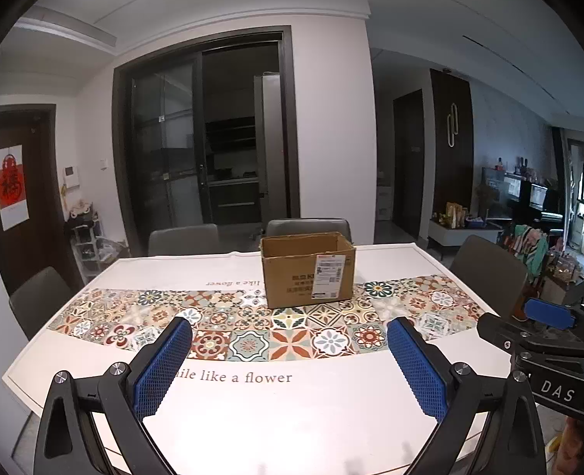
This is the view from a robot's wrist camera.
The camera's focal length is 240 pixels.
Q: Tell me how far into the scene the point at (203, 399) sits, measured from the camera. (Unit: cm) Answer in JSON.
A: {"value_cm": 33.3}
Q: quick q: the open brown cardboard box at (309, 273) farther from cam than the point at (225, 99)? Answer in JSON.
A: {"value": false}
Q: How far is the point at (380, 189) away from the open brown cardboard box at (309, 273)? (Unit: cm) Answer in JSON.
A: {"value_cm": 353.6}
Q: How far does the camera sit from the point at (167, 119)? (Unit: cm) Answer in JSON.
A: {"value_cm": 157.2}
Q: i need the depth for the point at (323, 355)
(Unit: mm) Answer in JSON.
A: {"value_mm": 440}
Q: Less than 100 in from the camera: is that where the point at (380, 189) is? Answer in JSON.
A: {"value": false}
